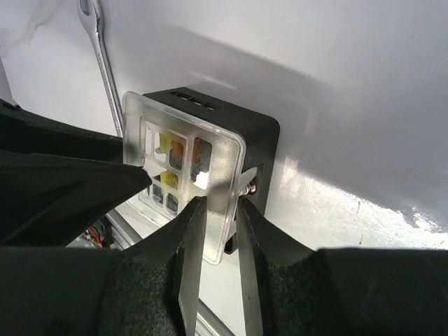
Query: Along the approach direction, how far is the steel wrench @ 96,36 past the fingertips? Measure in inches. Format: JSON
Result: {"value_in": 7}
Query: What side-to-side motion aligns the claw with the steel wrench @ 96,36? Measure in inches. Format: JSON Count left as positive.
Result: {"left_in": 4}
